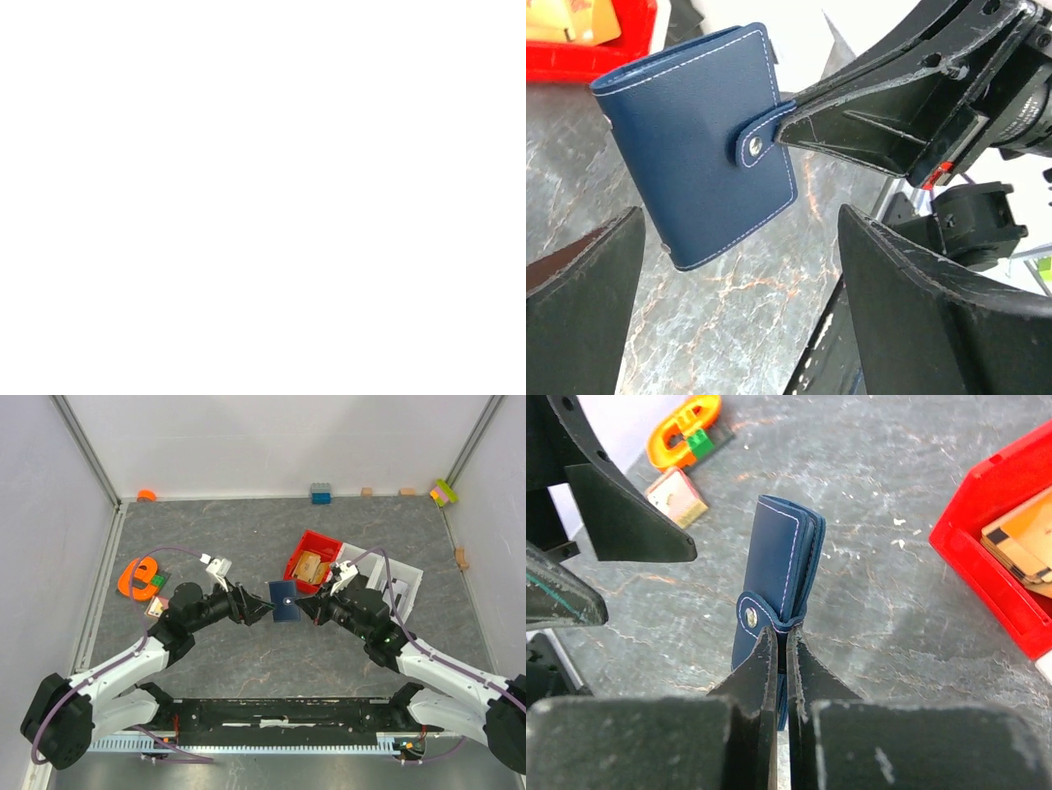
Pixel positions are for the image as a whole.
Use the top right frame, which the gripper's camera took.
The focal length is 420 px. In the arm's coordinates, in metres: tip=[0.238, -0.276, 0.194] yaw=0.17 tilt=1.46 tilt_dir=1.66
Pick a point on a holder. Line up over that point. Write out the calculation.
Holder: at (701, 137)
Spot straight below the gripper: (576, 310)
Offset right in the image ≈ -0.007 m (as if seen from straight overhead; perspective puts the point's pixel right of the landing spot)
Offset up in the image ≈ 0.043 m
Image right, in the arm's axes = (cos(yaw), sin(yaw)) = (cos(0.17), sin(0.17)) = (0.986, 0.169)
Image up, in the arm's axes = (-sin(yaw), cos(yaw)) = (-0.169, 0.986)
Move = offset right × image right + offset up × image up = -0.007 × (0.986, 0.169) + 0.043 × (-0.169, 0.986) = (-0.014, 0.041) m
Target = tip + move = (0.238, -0.276) + (-0.014, 0.041) = (0.224, -0.235) m
Length of the move = √((-0.014)² + 0.041²) = 0.043 m
Lined up before moving (within 0.02 m)? 0.043 ≥ 0.02, so no
